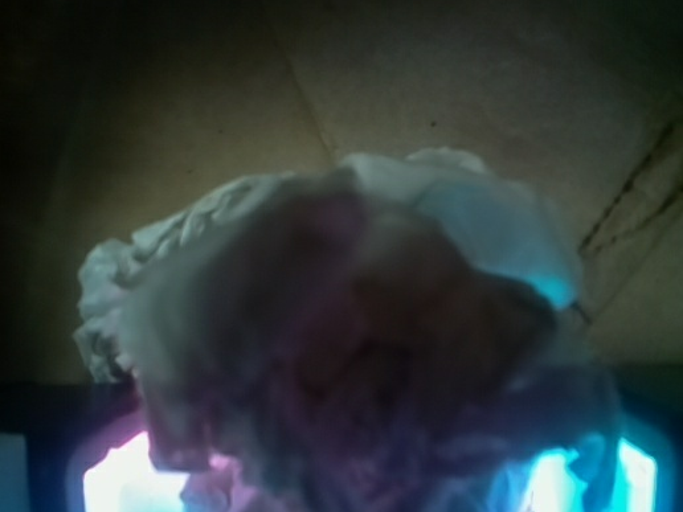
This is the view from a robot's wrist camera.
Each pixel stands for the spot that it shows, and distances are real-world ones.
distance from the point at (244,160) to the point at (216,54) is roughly 0.016 m
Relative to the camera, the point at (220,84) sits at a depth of 0.065 m.
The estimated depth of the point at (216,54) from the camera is 0.065 m.
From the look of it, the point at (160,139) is 0.068 m from the camera.
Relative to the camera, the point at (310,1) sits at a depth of 0.061 m.
